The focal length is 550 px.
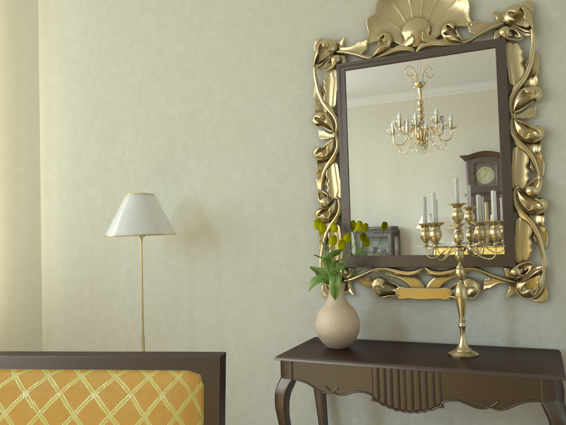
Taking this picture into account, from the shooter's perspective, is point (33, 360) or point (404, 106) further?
point (404, 106)

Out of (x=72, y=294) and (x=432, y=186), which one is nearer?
(x=432, y=186)

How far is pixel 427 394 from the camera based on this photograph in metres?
2.16

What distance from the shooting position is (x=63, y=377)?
1.05m

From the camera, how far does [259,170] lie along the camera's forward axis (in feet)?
10.1

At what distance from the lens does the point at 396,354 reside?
240 centimetres

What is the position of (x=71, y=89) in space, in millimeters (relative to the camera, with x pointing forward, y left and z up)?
(3693, 1406, 816)

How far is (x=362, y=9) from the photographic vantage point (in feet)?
9.38

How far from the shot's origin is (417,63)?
8.81ft

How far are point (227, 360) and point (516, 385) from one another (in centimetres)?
164

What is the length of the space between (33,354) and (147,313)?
2.34 metres

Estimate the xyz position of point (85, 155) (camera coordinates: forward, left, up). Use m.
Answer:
(3.63, 1.29, 0.37)

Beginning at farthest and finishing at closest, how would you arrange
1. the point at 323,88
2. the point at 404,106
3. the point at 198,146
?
the point at 198,146
the point at 323,88
the point at 404,106

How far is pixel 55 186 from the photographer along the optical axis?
3734 millimetres

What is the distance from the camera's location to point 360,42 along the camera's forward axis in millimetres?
2827

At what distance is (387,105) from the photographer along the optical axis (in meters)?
2.74

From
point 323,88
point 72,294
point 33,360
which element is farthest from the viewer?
point 72,294

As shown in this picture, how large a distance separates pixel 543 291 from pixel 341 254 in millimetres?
953

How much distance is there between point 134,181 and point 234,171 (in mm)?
713

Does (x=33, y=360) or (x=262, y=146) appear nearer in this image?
(x=33, y=360)

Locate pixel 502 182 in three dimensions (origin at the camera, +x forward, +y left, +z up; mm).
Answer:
(2501, -1000, 136)

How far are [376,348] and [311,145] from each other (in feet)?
3.64

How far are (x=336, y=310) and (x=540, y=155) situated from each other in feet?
3.79
